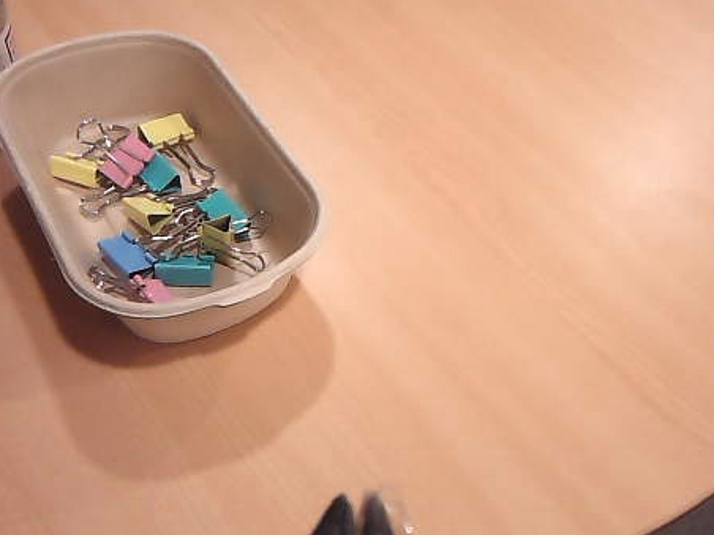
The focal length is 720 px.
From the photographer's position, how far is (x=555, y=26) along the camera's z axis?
21.65 inches

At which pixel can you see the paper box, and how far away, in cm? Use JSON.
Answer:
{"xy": [218, 314], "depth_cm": 31.8}

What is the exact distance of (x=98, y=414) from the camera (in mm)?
314

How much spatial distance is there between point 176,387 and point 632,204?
28.3cm

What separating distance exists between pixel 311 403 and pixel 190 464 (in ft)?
0.182

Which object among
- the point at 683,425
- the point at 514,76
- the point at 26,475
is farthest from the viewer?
the point at 514,76

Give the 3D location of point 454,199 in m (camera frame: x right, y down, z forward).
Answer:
(0.057, -0.040, 0.415)

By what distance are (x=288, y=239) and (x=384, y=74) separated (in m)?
0.182

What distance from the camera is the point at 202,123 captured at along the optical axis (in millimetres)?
409

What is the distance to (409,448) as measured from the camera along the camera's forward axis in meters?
0.315

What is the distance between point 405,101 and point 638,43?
0.219 m

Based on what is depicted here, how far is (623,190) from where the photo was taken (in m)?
0.436

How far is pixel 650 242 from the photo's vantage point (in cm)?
40.8

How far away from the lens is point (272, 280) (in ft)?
0.983

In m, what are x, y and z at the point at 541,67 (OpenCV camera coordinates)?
(0.135, -0.147, 0.512)

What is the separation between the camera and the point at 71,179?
0.383 m

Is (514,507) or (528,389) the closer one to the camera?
(514,507)

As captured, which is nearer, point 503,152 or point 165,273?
point 165,273
